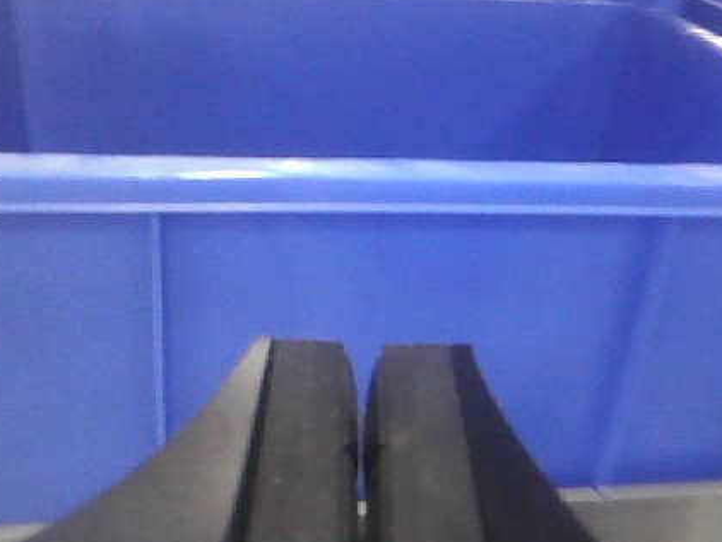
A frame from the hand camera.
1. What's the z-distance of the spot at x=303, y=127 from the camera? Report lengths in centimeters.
Around 61.6 cm.
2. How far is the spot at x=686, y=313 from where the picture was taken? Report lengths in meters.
The camera is 0.350 m from the spot at x=686, y=313.
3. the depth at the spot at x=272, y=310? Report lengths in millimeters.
Estimated at 329 mm.
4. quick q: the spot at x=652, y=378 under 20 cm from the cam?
nope
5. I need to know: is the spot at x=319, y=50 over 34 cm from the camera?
yep
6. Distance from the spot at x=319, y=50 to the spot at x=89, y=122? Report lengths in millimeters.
~177 mm
